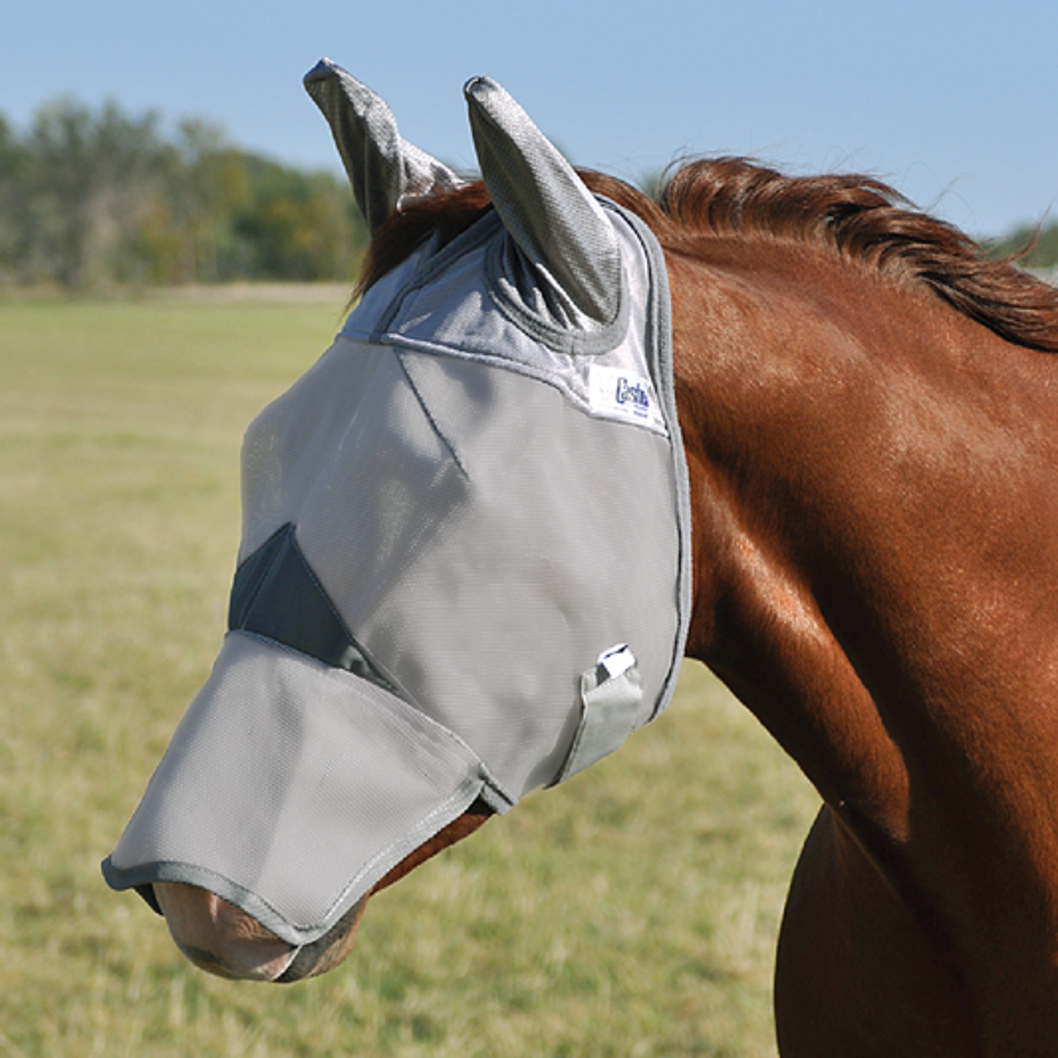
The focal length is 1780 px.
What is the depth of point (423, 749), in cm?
122.3
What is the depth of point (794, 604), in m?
1.33
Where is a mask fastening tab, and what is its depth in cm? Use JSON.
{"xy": [604, 709], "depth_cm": 125.7}
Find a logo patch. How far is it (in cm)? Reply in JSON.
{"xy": [624, 396], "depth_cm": 122.6}
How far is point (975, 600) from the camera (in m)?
1.36
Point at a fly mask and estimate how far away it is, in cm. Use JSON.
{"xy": [437, 544], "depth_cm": 119.7}
